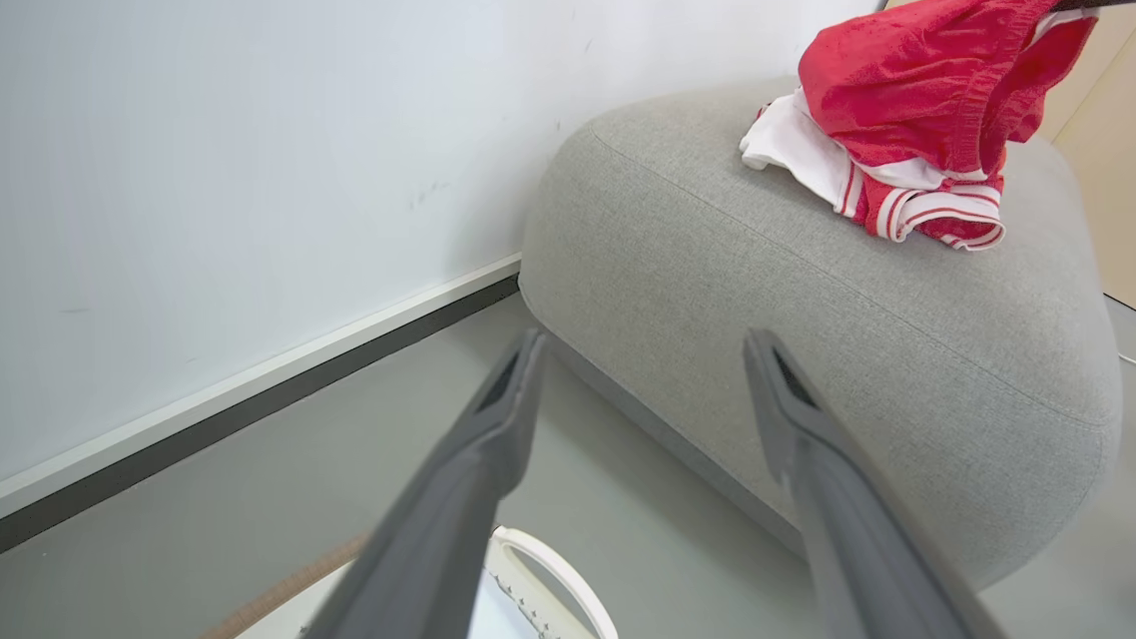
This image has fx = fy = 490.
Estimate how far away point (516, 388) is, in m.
0.09
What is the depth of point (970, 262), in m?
0.39
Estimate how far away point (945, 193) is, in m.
0.37
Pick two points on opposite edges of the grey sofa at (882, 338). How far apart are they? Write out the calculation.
True span ≈ 54.8 cm
Endpoints: (523, 255), (1121, 394)
Span in pixels = sqrt((1121 - 523)^2 + (394 - 255)^2) = 614 px
